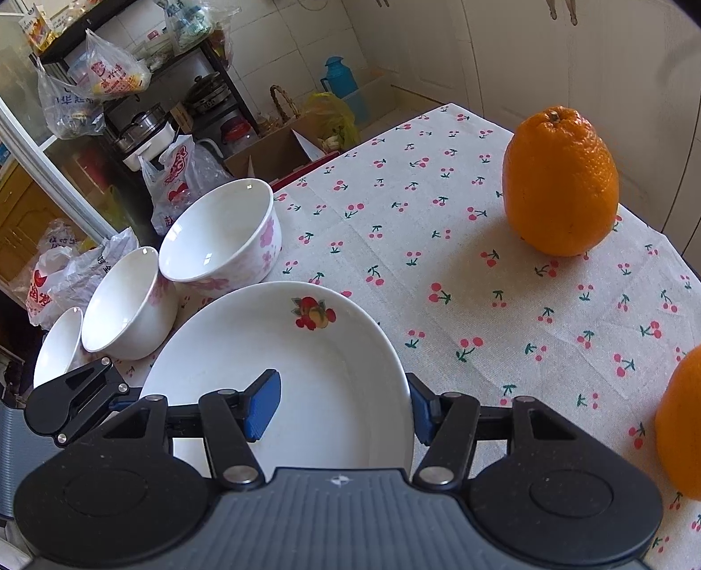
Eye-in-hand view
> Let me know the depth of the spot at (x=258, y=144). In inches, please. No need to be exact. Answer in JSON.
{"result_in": 38}
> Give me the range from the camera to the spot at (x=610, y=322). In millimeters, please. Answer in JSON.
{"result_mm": 154}
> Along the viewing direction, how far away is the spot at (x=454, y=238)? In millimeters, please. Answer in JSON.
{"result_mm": 228}
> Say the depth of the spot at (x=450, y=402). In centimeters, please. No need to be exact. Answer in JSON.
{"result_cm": 9}
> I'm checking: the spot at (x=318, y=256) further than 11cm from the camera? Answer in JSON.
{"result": true}
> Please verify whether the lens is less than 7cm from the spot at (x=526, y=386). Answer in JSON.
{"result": false}
